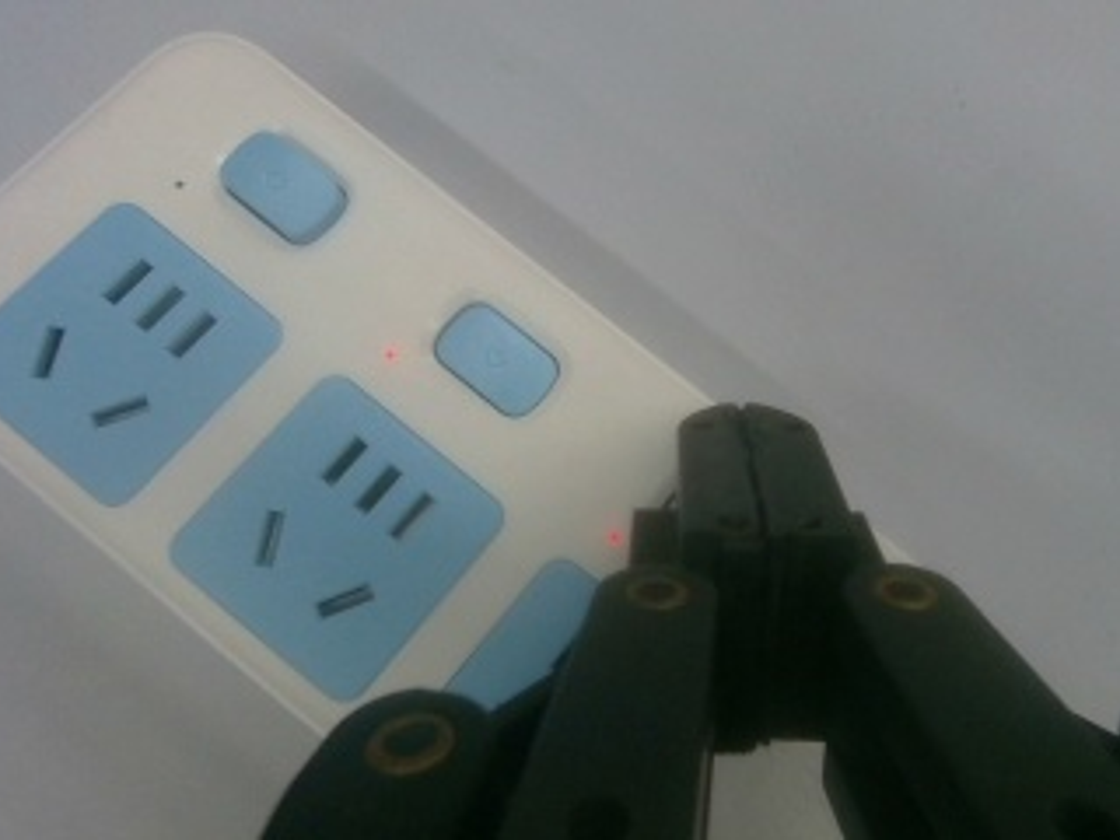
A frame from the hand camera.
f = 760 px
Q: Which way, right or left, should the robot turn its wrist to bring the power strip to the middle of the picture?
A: left
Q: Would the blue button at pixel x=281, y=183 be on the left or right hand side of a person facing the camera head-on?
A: right
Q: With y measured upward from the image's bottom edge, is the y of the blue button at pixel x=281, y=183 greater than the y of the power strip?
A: yes
